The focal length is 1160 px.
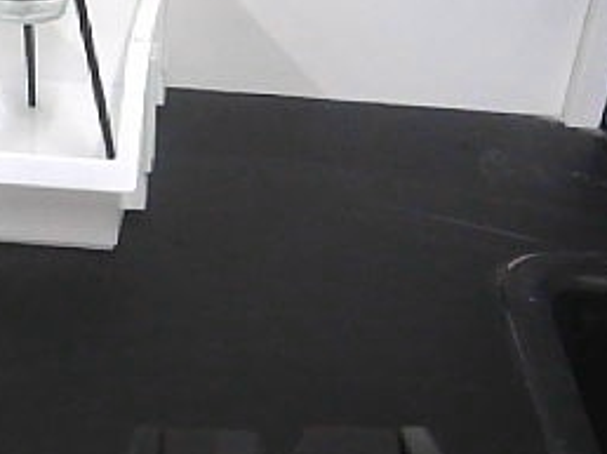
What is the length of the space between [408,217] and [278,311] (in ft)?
0.426

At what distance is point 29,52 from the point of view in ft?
2.404

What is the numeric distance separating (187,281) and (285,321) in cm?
6.1

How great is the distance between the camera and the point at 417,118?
822 mm

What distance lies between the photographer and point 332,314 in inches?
24.50

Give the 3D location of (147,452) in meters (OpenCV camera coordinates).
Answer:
(-0.015, 0.021, 0.110)

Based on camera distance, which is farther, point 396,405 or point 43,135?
point 43,135

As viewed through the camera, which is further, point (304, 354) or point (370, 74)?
point (370, 74)

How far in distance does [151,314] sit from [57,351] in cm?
5.6

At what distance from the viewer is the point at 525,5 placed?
80.2cm

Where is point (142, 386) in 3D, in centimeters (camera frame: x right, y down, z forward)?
(-7.7, 7.7, 55.8)

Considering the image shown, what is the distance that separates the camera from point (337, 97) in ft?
2.743

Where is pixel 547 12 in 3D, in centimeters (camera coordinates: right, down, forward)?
(16.7, -14.7, 80.6)

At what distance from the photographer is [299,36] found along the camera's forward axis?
811 mm

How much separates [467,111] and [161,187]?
0.248 m

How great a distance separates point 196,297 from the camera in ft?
2.038

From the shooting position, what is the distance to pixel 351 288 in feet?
2.115

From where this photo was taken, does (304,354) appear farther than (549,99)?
No

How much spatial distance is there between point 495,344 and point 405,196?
0.481 ft

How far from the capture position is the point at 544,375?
1.956 feet

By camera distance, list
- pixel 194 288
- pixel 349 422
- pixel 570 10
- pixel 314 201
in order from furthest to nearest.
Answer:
pixel 570 10
pixel 314 201
pixel 194 288
pixel 349 422

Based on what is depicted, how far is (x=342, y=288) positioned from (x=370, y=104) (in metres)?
0.227

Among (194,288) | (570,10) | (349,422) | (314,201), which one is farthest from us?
(570,10)
